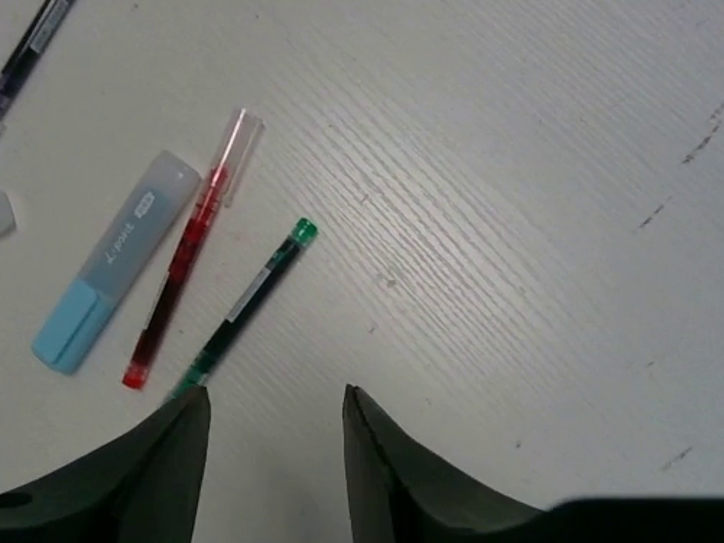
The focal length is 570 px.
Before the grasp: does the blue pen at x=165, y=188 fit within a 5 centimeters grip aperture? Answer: yes
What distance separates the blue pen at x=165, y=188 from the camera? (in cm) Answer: 26.5 centimeters
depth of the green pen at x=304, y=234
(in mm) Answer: 260 millimeters
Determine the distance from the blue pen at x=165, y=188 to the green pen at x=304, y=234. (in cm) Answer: 6.9 centimeters
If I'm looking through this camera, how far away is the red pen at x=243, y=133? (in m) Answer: 0.268 meters
